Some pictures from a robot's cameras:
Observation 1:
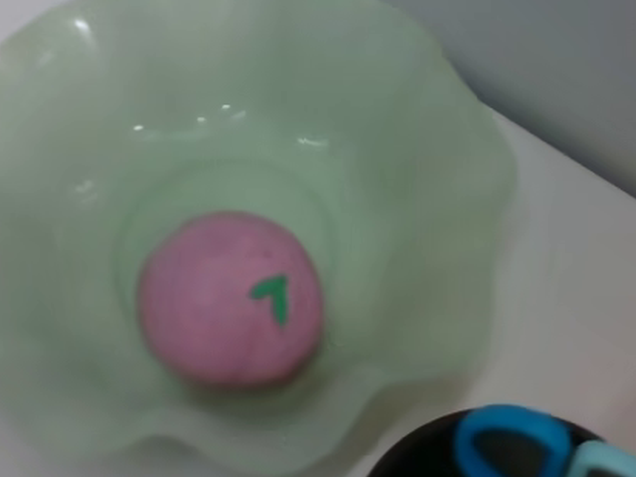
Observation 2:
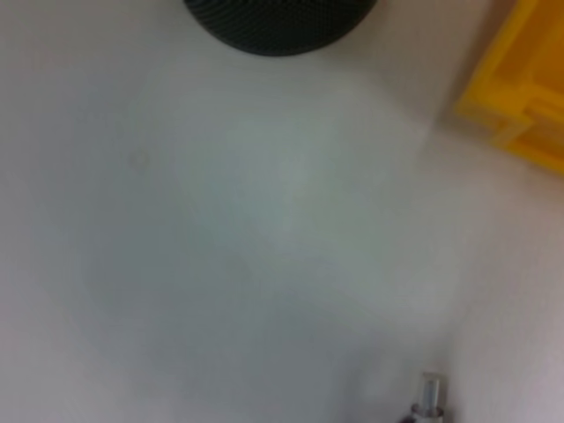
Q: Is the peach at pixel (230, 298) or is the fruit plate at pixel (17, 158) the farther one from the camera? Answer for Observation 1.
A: the fruit plate
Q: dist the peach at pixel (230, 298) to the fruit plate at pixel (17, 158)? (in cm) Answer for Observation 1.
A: 12.0 cm
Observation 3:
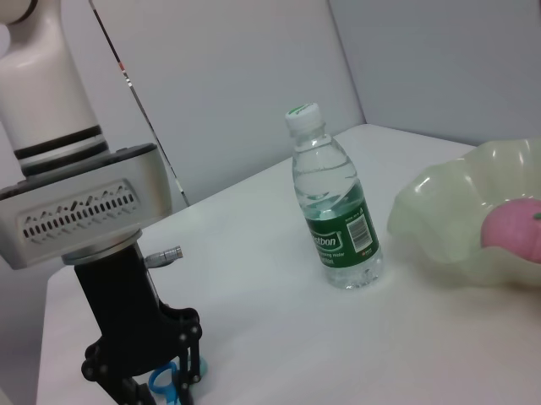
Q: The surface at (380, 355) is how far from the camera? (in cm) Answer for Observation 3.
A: 40.5 cm
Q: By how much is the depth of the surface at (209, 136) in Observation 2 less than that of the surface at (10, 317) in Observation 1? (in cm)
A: 13.3 cm
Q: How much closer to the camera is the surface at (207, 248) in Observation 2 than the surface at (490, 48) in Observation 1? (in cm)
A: 21.7 cm
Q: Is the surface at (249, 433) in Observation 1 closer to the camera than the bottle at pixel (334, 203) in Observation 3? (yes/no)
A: yes
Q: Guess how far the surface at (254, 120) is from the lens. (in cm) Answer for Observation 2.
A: 19.4 cm
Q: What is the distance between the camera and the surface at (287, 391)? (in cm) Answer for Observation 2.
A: 19.1 cm
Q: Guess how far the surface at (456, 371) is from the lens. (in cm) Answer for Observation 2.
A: 18.8 cm
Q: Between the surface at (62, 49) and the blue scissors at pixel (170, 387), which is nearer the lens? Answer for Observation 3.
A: the surface at (62, 49)
